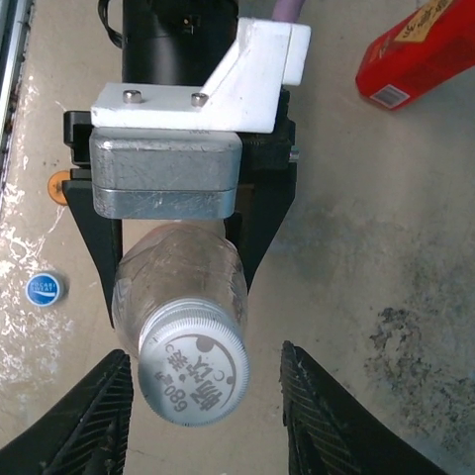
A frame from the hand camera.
width of the white cap at <194, 374> ... 2.8 centimeters
